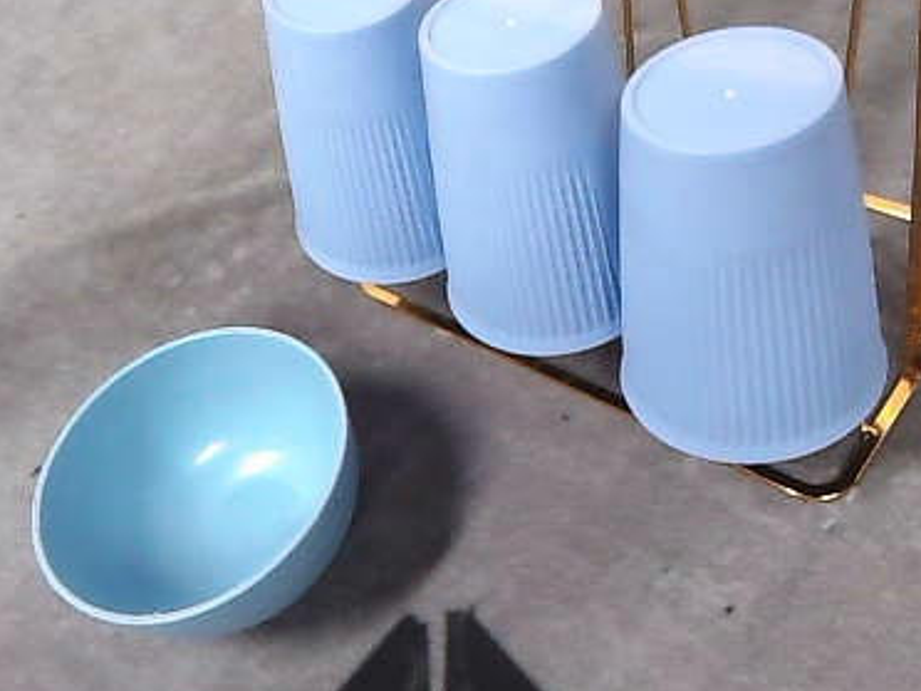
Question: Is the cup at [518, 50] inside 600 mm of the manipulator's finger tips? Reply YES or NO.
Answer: YES

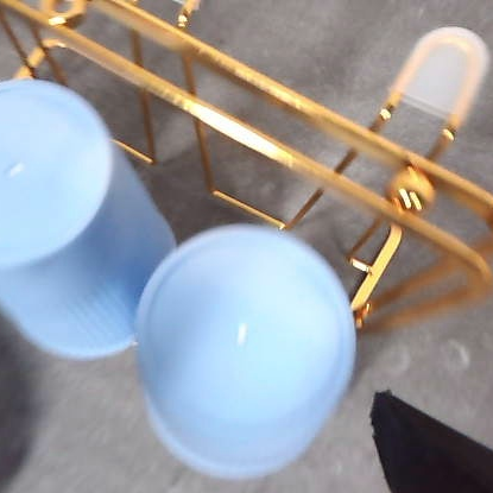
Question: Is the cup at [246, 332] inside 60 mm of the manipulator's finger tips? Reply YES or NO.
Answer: YES

